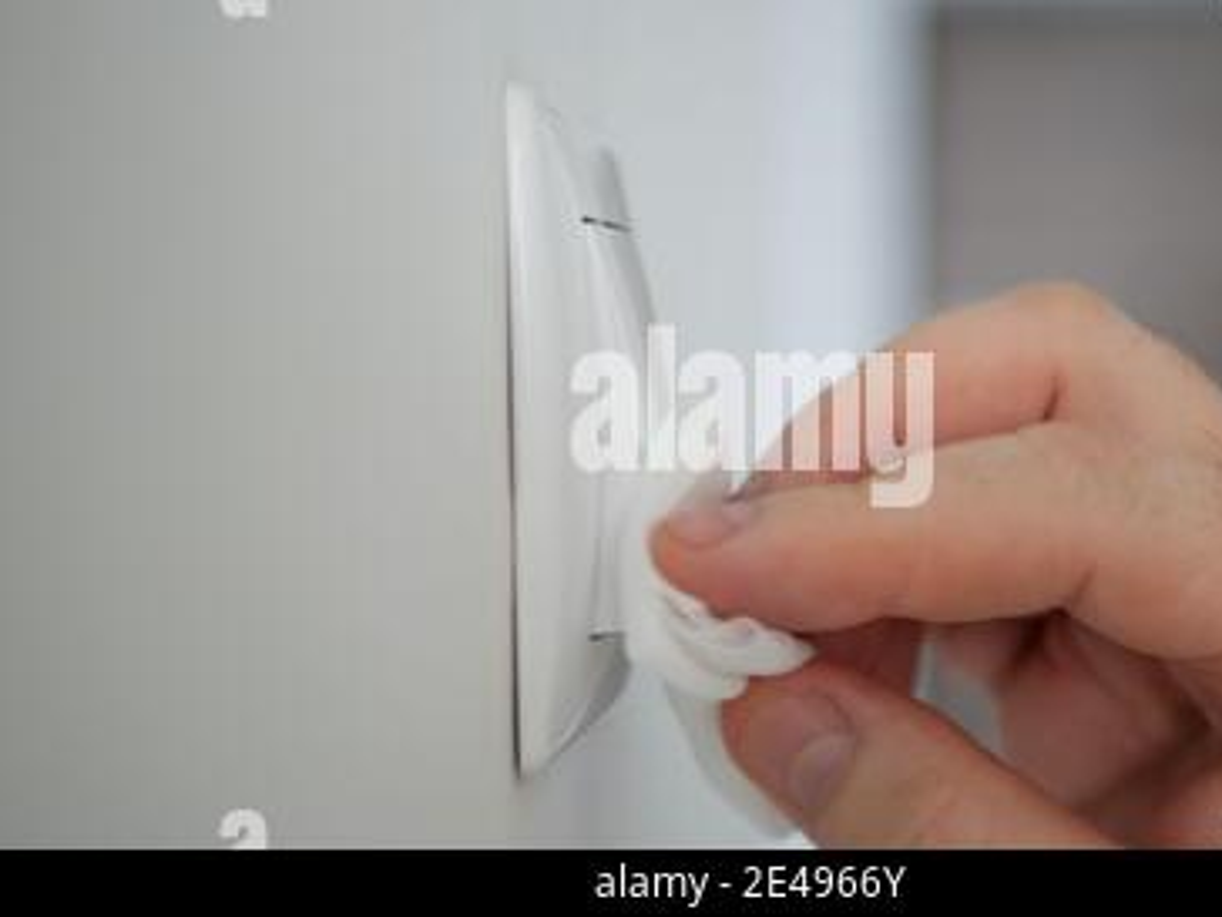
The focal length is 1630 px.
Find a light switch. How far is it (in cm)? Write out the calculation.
Location: (542, 411)
Opposite edges: (542, 767), (562, 122)
Size in pixels = √((562 − 542)² + (767 − 122)²) = 645 px
True size ≈ 7.8 cm
Distance = focal length × true size ÷ size in pixels = 1630 × 7.8 ÷ 645 = 19.7 cm
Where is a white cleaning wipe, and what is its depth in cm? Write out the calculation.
Location: (699, 643)
Opposite edges: (649, 482), (767, 831)
Size in pixels = √((767 − 649)² + (831 − 482)²) = 368 px
True size ≈ 4.3 cm
Distance = focal length × true size ÷ size in pixels = 1630 × 4.3 ÷ 368 = 19.0 cm
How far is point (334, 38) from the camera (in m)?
0.16
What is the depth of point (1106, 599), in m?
0.20
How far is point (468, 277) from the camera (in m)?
0.18
